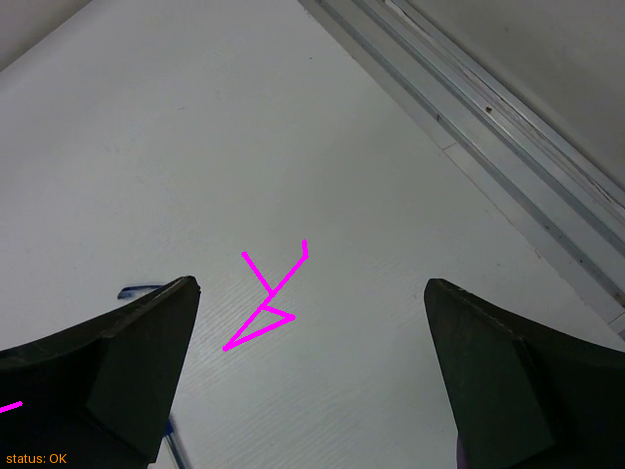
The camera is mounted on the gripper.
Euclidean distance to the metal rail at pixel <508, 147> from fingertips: 296 millimetres
